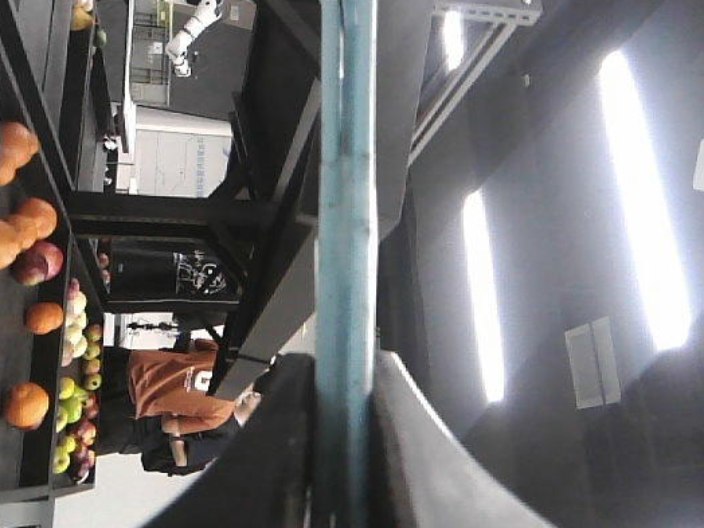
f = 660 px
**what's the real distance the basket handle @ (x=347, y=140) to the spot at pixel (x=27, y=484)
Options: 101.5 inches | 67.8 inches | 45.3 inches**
67.8 inches

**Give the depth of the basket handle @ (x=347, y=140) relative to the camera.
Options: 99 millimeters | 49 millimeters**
99 millimeters

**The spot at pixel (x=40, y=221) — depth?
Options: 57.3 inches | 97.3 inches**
57.3 inches

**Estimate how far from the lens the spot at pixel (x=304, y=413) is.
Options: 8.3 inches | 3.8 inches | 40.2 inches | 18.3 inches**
3.8 inches

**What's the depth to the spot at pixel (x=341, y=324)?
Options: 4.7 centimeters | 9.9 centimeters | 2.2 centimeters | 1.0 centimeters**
9.9 centimeters

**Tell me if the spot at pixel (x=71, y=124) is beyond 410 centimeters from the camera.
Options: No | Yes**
No

